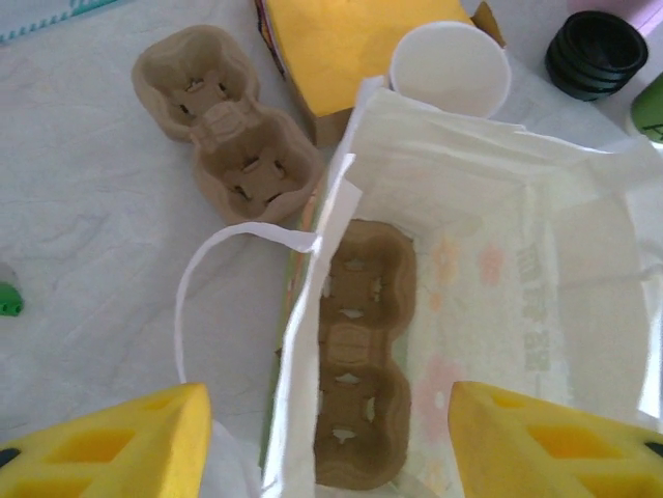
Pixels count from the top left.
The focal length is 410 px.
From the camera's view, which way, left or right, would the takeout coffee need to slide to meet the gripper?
left

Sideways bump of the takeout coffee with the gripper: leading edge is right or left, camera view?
right

